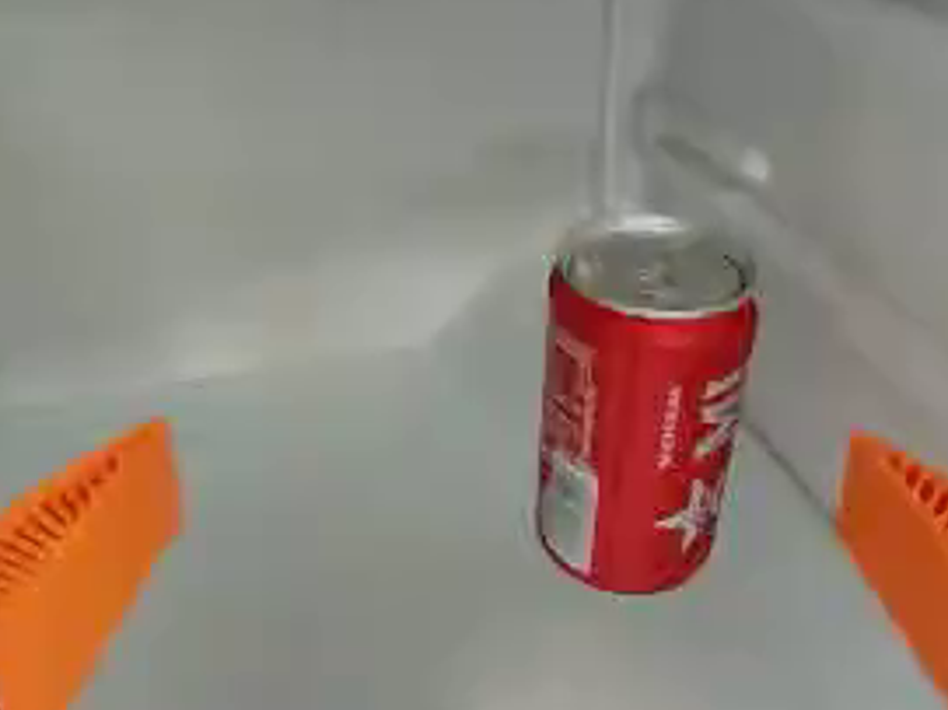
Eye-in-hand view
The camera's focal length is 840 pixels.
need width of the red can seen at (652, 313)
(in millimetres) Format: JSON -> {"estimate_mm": 52}
